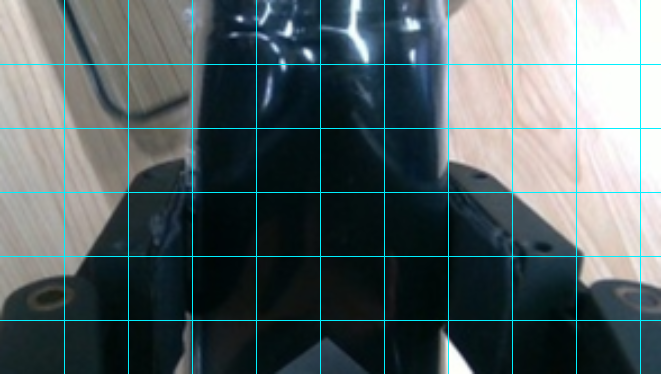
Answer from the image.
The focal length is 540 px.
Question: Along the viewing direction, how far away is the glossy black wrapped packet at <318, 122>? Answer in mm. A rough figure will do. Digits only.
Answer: 75

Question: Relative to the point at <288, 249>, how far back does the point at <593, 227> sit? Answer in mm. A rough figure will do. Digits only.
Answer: 195

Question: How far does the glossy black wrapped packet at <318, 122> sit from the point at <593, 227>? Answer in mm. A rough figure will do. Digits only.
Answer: 236

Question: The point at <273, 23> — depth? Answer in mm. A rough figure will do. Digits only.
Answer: 75

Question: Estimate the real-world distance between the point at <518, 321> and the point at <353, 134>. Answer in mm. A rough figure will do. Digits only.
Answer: 33

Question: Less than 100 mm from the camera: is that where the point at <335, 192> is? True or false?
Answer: true

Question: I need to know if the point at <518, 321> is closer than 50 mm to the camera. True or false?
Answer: false

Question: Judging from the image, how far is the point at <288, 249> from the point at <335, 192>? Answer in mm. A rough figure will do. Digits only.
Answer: 11

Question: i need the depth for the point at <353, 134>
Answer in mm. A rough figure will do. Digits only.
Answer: 76

